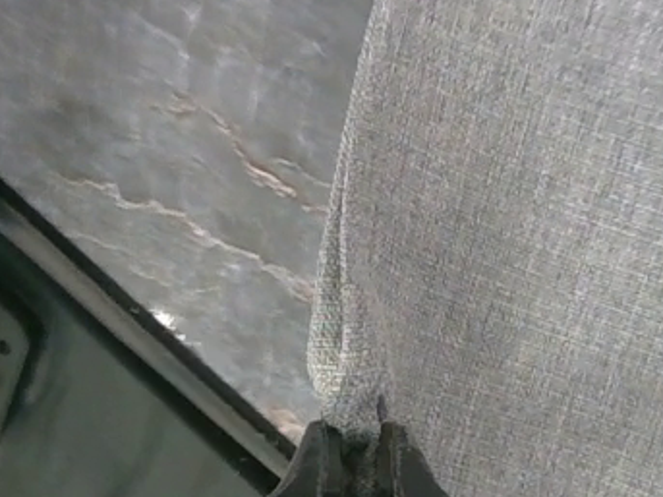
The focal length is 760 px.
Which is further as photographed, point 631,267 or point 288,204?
point 288,204

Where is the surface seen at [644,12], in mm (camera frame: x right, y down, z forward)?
(66, -49, 161)

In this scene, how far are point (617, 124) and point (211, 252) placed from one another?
123mm

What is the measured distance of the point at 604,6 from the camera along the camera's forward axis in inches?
6.50

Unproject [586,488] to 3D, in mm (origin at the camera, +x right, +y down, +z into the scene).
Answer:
(64, 60, 181)

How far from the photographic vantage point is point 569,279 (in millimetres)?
176

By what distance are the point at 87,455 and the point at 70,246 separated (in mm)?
76

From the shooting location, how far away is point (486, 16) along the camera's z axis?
7.04 inches

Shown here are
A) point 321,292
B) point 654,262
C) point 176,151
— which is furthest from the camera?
point 176,151

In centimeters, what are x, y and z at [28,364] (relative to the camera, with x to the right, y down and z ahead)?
(-11.1, 4.3, 27.8)

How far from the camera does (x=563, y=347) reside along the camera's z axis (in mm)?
179

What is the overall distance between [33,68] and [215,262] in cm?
9.2

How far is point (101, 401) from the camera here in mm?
268

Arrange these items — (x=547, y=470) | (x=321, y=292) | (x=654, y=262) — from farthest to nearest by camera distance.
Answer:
(x=321, y=292) → (x=547, y=470) → (x=654, y=262)

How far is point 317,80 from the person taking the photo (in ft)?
0.675

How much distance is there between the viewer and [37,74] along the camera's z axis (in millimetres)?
260

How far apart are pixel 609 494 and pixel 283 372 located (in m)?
0.099

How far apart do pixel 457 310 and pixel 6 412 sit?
0.618 ft

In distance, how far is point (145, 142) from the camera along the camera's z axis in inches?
9.46

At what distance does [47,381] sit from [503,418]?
174 mm

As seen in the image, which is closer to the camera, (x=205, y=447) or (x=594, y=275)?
(x=594, y=275)

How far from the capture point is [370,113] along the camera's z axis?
19.5 centimetres
